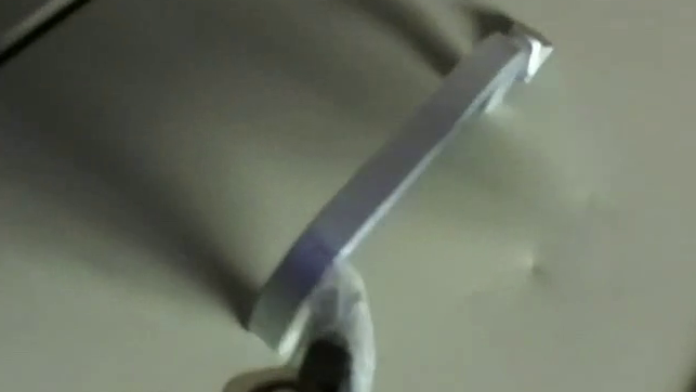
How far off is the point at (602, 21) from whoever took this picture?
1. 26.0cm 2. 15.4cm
1. 26.0cm
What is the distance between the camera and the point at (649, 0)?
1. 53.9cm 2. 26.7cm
2. 26.7cm
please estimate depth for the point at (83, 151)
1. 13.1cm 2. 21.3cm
2. 21.3cm
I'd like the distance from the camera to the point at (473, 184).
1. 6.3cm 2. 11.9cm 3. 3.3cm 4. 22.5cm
4. 22.5cm
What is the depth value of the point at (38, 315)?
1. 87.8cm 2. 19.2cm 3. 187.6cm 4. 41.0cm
2. 19.2cm
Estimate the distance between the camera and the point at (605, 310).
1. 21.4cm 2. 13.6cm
1. 21.4cm
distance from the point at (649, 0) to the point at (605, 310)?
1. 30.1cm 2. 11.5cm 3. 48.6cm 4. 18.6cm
2. 11.5cm
